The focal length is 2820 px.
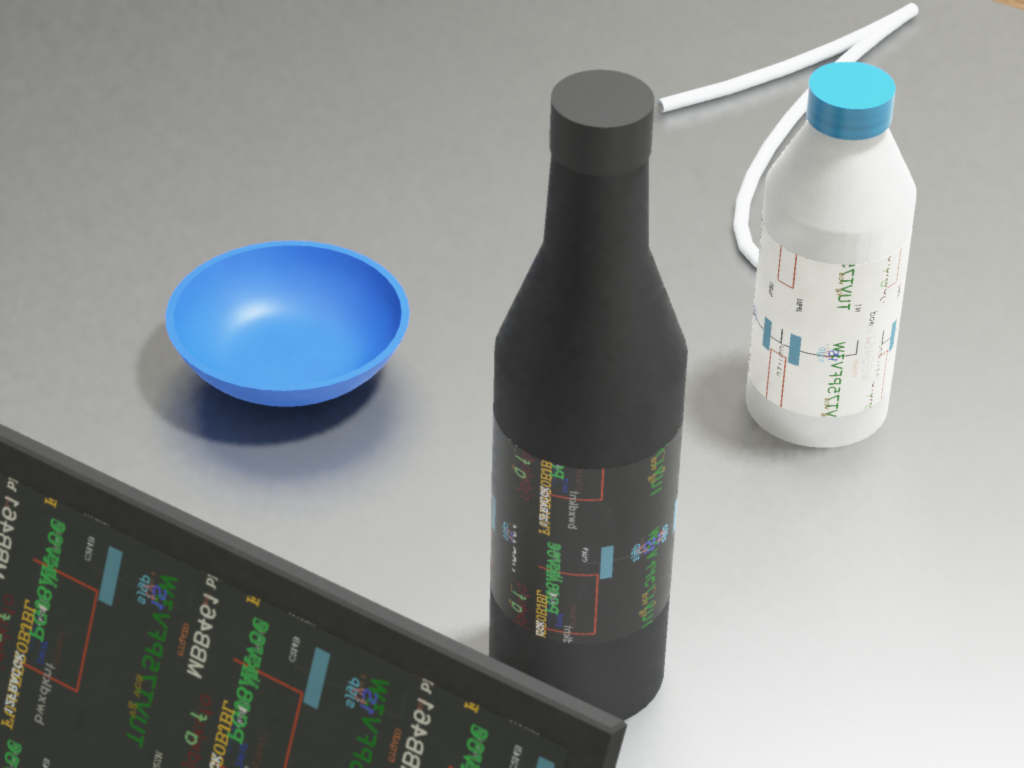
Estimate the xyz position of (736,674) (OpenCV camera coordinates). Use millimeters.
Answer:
(76, 99, 960)

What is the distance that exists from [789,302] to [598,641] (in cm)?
16.9

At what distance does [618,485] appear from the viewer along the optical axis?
872 millimetres

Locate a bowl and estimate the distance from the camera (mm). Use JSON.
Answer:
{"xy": [287, 321], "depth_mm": 1099}

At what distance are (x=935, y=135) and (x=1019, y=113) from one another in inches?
1.68

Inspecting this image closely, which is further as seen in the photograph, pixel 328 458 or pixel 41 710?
pixel 328 458

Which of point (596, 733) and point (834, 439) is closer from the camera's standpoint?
point (596, 733)

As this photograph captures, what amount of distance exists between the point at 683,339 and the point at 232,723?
23.3 centimetres

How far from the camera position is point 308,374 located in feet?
3.523

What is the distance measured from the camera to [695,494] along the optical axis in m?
1.031

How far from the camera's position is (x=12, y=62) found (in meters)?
1.244

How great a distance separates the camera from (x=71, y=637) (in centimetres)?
72.0

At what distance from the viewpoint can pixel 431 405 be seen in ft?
3.501

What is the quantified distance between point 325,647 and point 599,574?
0.226 m

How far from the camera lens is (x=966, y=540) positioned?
101.4 centimetres

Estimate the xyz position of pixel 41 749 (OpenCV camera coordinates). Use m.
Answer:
(-0.122, 0.095, 0.732)

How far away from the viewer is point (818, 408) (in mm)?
1040

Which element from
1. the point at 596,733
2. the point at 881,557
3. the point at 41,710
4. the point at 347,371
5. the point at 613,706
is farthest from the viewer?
the point at 347,371
